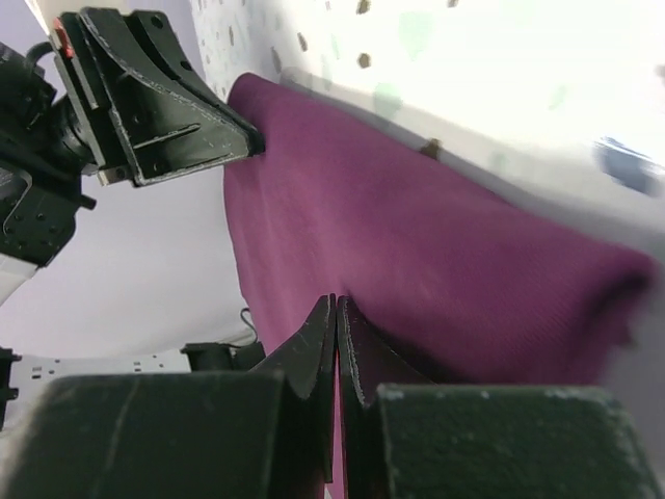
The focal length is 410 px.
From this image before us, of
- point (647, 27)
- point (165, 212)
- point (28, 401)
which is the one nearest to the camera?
point (647, 27)

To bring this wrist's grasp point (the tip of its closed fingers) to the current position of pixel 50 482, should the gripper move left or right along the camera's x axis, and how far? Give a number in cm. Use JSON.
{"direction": "left", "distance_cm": 1.9}

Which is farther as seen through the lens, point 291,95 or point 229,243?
point 229,243

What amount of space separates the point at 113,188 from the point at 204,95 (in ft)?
1.65

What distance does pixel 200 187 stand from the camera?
722 mm

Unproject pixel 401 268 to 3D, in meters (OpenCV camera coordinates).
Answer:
(0.018, 0.004, 0.118)

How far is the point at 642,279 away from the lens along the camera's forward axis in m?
0.08

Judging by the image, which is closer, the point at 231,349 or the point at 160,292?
the point at 231,349

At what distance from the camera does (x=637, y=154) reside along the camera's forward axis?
0.274 feet

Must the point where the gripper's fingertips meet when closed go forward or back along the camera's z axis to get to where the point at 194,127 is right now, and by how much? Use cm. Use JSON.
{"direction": "forward", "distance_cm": 8.6}

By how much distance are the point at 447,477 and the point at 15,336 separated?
92.3cm

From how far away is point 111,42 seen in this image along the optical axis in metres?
0.23

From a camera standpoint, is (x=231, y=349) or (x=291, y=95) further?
(x=231, y=349)

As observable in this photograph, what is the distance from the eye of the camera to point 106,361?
0.50 m

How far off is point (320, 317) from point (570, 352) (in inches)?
2.49

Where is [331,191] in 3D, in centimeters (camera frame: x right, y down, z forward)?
(-0.3, -2.4, 15.5)

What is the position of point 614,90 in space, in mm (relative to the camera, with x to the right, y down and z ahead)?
(57, -34, 84)

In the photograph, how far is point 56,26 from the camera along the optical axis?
0.23 m

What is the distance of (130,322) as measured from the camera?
2.692ft

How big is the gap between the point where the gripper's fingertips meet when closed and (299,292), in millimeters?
55

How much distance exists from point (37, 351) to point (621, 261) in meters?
0.95

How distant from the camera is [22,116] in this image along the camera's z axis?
273mm

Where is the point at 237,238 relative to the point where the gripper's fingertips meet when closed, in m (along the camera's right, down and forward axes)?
(-0.074, -0.031, 0.149)

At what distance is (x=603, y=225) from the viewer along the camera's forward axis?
95 mm

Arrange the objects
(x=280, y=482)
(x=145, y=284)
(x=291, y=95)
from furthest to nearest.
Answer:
(x=145, y=284) → (x=291, y=95) → (x=280, y=482)

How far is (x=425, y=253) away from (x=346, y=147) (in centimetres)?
6.7

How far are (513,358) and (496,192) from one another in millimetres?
55
